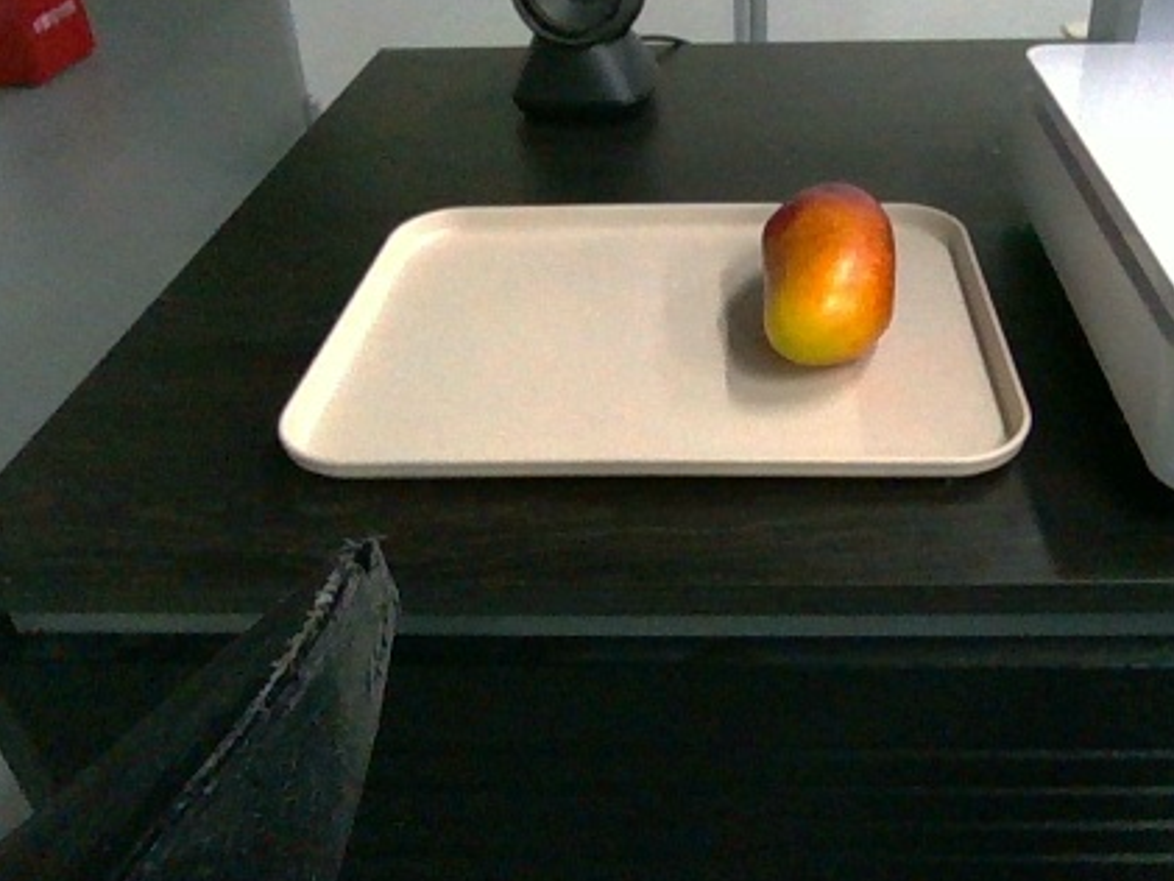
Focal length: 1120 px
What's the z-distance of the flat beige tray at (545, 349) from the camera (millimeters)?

About 511 millimeters

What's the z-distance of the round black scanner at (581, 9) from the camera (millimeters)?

About 739 millimeters

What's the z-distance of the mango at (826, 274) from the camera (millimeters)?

About 472 millimeters

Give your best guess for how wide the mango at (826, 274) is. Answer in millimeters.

About 58 millimeters

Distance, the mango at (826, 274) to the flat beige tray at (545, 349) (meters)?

About 0.135 meters

